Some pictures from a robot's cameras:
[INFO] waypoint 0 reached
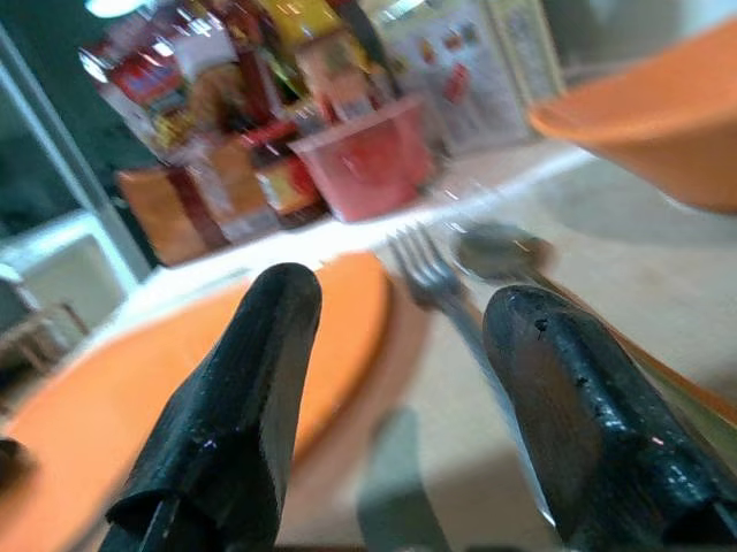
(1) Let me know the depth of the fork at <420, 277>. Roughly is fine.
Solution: Around 241 mm.
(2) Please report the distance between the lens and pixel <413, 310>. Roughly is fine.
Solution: Around 230 mm.
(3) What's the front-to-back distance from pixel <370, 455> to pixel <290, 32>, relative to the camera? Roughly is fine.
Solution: Around 354 mm.
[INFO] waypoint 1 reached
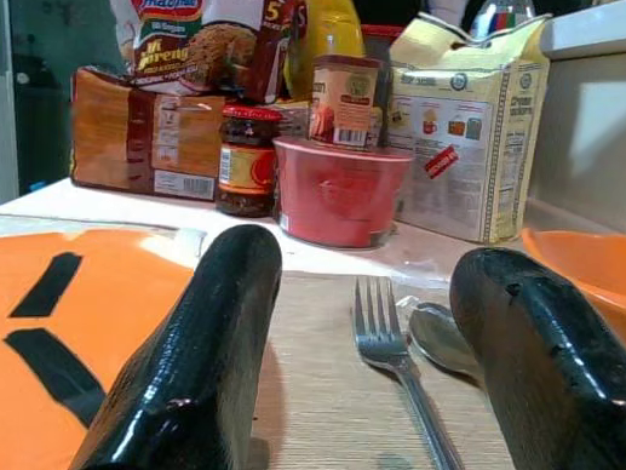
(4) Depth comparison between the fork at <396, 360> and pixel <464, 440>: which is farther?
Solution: The fork at <396, 360>.
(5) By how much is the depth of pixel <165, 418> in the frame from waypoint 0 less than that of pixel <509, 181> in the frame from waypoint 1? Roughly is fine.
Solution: 434 mm.
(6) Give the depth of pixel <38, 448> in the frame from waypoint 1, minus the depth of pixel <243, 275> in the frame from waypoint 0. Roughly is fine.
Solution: -267 mm.
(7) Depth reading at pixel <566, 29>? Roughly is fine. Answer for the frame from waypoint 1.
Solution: Around 517 mm.
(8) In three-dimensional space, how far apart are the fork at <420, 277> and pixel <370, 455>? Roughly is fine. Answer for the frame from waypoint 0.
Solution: Around 108 mm.
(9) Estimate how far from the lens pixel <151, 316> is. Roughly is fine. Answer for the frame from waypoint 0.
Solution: Around 422 mm.
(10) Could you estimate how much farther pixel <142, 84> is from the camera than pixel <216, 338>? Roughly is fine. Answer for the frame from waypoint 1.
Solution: Around 457 mm.
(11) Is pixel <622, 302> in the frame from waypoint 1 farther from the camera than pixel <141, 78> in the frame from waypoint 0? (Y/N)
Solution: N.
